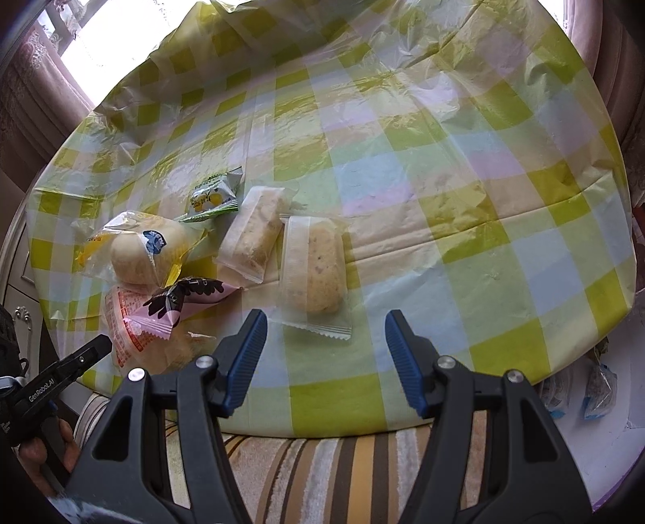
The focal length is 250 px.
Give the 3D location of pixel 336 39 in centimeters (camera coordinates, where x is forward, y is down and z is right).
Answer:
(33.3, -38.9, 1.9)

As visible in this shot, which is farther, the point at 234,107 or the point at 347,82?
the point at 234,107

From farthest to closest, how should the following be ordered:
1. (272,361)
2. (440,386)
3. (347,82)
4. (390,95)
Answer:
(347,82) > (390,95) > (272,361) > (440,386)

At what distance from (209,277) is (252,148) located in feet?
0.507

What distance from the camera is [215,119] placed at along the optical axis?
0.334 meters

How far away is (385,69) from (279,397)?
1.265 feet

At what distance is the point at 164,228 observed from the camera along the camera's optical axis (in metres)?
0.163

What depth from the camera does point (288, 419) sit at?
0.128 meters

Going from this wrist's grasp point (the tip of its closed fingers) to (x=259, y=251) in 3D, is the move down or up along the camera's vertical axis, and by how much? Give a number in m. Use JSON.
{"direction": "up", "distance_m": 0.036}

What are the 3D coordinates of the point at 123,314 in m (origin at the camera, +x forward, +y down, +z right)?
(0.122, 0.043, -0.138)

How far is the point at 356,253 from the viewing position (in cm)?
16.9

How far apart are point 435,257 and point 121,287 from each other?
0.764ft

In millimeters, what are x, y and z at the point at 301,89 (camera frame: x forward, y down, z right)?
(302, -233, -36)

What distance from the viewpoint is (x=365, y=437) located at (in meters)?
0.114

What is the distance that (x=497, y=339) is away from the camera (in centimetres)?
11.8

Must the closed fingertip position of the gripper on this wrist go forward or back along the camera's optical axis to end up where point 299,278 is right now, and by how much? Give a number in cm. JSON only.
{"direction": "forward", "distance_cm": 1.9}

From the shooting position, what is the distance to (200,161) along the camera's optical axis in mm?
281

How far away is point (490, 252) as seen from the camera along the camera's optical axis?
14.2 cm

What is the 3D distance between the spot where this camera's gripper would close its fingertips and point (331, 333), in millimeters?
22

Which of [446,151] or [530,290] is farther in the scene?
[446,151]

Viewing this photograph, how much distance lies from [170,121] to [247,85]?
0.628ft

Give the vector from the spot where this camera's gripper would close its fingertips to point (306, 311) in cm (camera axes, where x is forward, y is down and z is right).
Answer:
(1.8, 0.0, -1.3)

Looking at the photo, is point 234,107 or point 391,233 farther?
point 234,107

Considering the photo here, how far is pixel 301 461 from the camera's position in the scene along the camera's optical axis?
99mm

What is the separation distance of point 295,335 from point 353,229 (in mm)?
84

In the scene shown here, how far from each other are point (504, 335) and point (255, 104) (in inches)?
15.73

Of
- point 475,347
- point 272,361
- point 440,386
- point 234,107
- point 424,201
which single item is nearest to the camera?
point 440,386
